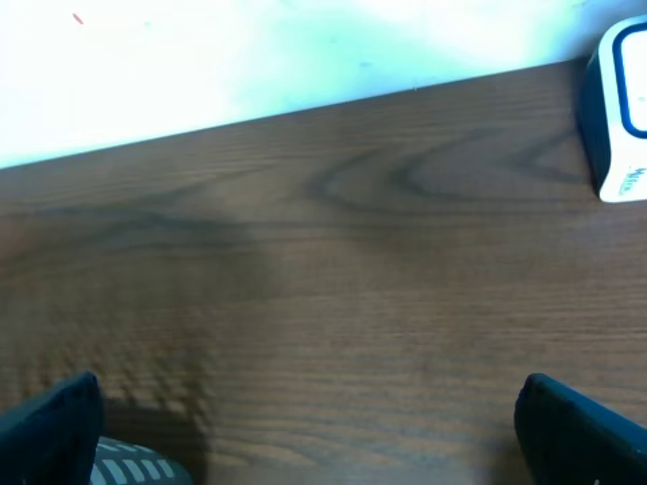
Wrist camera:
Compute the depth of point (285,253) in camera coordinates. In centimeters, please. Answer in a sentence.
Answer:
It's about 42.7 centimeters away.
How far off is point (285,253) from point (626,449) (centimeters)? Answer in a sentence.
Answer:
It's about 37.1 centimeters.
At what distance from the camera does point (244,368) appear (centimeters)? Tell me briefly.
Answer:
Depth: 39.5 centimeters.
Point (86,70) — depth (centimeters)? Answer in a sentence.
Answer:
I'd estimate 41.8 centimeters.
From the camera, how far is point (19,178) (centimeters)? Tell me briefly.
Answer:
Maybe 54.8 centimeters.
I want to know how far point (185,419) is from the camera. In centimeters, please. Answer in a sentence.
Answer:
It's about 39.0 centimeters away.
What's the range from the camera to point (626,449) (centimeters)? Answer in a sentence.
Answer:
Point (626,449) sits about 6.6 centimeters away.
